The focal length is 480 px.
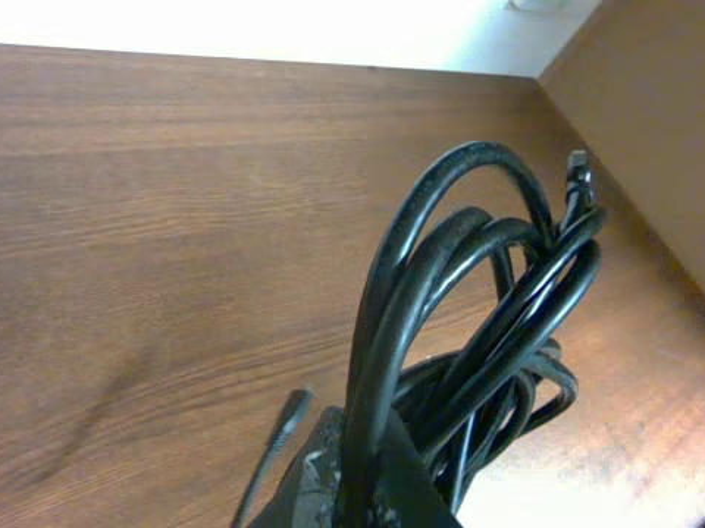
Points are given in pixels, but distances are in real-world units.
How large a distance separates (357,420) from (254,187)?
1.543 ft

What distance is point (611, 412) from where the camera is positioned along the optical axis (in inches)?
22.19

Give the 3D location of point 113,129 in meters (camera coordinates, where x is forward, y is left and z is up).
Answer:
(0.488, 0.241, 0.136)

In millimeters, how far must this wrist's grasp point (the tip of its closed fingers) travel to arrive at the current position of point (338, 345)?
368

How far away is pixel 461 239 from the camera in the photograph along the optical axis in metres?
0.094

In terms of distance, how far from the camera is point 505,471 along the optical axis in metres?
0.461

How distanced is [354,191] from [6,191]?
34.5cm

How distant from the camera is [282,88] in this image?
2.067ft

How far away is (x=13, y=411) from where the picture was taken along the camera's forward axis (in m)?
0.330

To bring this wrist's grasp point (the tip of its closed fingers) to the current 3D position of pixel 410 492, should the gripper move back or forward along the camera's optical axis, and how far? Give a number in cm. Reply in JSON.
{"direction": "back", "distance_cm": 3.3}

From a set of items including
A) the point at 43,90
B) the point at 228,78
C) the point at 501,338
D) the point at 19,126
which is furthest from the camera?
the point at 228,78

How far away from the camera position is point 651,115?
0.835 meters

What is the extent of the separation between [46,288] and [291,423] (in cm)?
22.3

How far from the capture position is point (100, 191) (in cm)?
44.5

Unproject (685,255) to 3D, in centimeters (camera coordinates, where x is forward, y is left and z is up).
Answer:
(82.6, -59.5, 1.4)

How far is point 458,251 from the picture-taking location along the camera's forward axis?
0.093m

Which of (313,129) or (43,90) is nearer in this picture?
(43,90)

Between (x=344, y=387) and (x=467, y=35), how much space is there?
63.9 centimetres

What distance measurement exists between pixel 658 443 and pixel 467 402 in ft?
1.986

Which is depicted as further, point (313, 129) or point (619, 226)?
point (619, 226)

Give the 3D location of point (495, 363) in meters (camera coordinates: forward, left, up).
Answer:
(0.113, -0.034, -0.024)

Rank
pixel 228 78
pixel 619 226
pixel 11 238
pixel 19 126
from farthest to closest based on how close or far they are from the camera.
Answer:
pixel 619 226
pixel 228 78
pixel 19 126
pixel 11 238

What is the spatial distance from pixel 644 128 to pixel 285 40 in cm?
65.8

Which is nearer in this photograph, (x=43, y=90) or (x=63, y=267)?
(x=63, y=267)

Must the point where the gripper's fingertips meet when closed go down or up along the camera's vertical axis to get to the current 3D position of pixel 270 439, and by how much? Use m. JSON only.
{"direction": "down", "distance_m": 0.109}

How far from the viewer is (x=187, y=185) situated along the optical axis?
48.8 centimetres

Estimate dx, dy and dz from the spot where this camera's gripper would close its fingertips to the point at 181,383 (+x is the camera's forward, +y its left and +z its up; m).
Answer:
(0.288, 0.138, -0.062)
